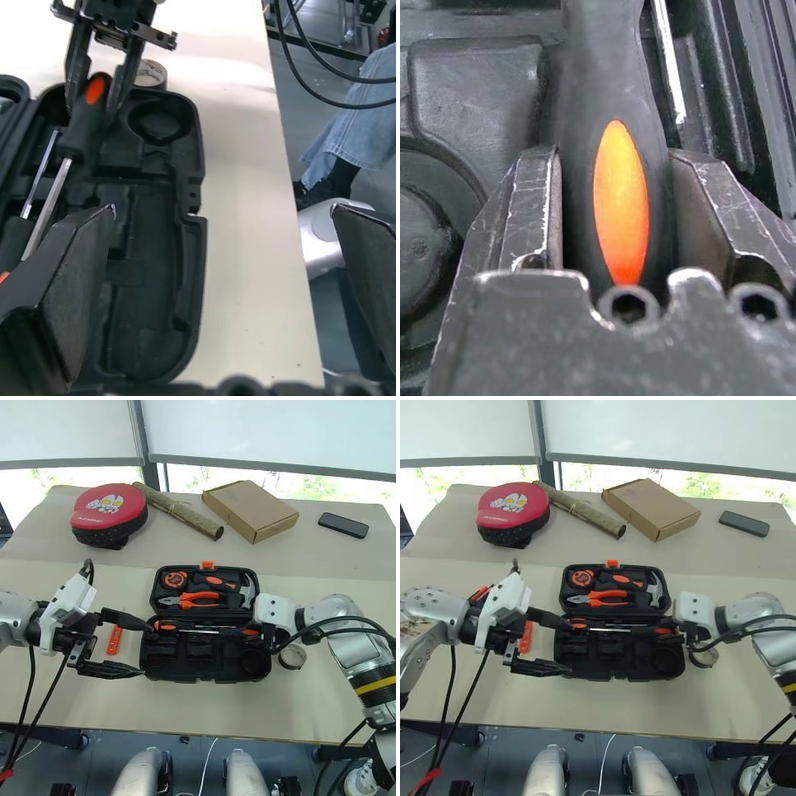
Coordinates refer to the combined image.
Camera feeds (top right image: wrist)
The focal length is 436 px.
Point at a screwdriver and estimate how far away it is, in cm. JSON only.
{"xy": [604, 161], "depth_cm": 8.0}
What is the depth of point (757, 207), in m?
0.068
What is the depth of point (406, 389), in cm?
9.0
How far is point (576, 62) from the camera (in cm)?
9.1
